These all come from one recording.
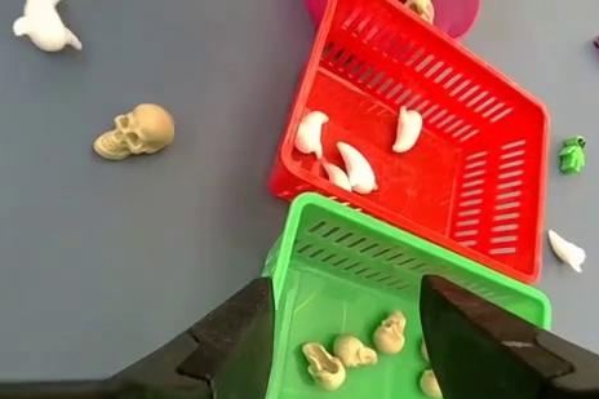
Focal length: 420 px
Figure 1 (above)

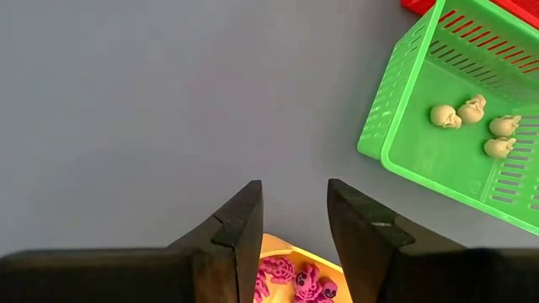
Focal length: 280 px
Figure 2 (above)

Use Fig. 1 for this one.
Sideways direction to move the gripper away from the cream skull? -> right
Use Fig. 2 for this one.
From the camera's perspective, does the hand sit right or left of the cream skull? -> left
